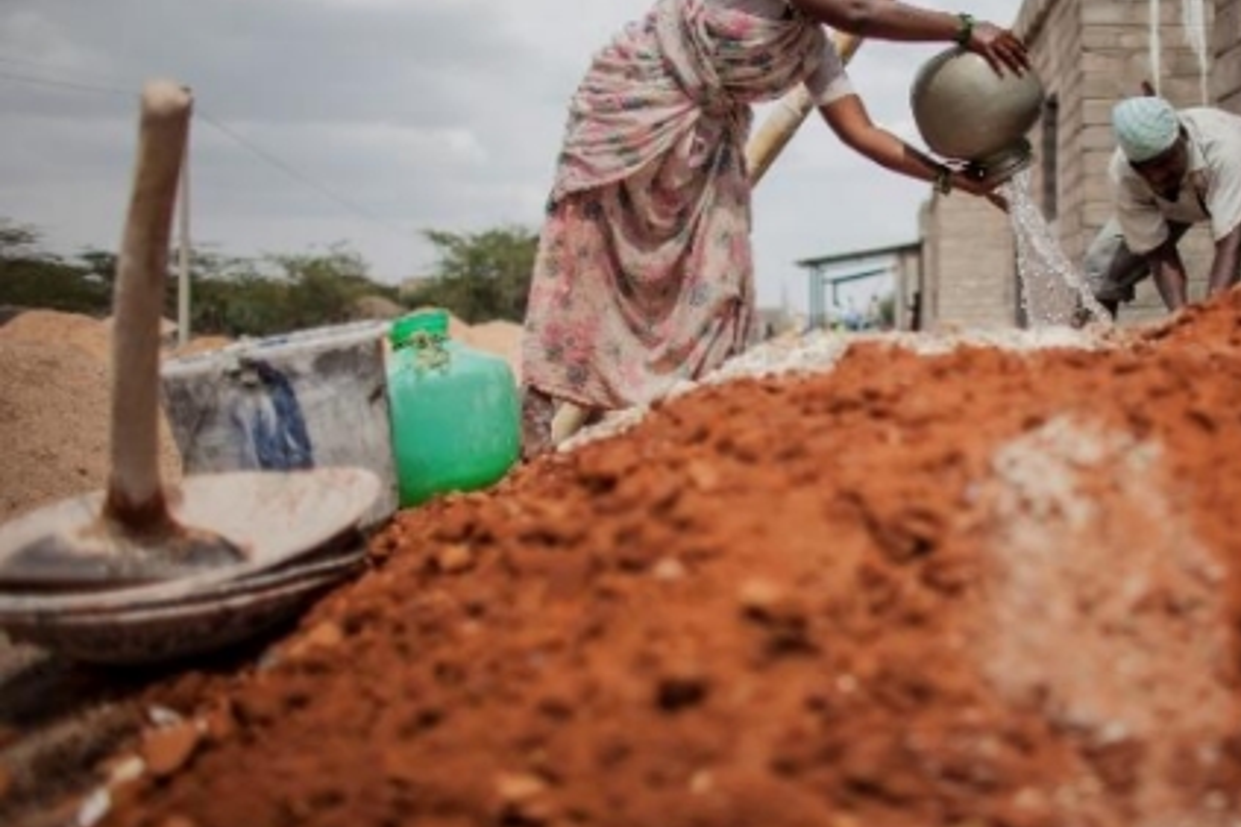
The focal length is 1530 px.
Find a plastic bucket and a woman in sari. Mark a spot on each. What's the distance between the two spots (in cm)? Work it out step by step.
Plastic bucket: pixel (288, 406), depth ≈ 267.7 cm
Woman in sari: pixel (693, 171), depth ≈ 321.3 cm
Offset across the image ≈ 83.7 cm
Depth offset = 321.3 - 267.7 = 53.6 cm
Total distance = sqrt(offset across the image^2 + depth offset^2) = sqrt(83.7^2 + 53.6^2) = 99.4 cm
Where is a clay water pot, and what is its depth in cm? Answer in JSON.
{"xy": [978, 112], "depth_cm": 330.8}
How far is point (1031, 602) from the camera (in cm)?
193.5
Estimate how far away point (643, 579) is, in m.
2.03
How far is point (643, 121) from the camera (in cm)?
316.1
